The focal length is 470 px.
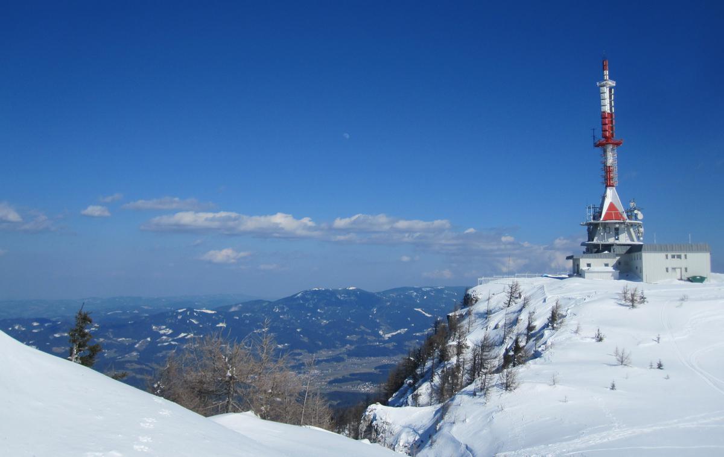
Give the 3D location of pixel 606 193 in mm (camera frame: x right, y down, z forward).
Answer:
(34173, -4846, 66312)

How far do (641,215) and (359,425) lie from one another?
53.7m

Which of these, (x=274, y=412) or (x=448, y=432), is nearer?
(x=448, y=432)

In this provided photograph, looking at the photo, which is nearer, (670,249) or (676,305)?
(676,305)

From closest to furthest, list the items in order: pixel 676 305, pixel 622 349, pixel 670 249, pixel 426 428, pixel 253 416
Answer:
1. pixel 253 416
2. pixel 426 428
3. pixel 622 349
4. pixel 676 305
5. pixel 670 249

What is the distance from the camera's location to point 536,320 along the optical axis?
40.1 m

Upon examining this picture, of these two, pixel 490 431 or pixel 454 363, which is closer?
pixel 490 431

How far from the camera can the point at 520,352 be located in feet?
107

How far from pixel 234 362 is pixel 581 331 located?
2381 cm

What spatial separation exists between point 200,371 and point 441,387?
57.0ft

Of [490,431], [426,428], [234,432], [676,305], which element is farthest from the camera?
[676,305]

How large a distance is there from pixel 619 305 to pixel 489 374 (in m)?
16.7

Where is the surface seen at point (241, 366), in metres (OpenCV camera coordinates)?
(-6.22, 7.09, 24.41)

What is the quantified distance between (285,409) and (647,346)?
2233 centimetres

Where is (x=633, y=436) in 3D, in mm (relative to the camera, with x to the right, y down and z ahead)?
(9259, 7101, 16172)

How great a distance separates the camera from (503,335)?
136ft

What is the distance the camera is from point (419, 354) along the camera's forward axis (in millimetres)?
51844

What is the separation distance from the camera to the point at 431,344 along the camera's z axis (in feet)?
161

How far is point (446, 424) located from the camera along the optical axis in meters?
22.8

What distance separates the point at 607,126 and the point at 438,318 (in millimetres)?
36595

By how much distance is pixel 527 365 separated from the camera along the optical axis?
92.6 ft

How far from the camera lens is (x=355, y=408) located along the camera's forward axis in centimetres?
6881

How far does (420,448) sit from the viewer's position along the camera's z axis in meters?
22.6
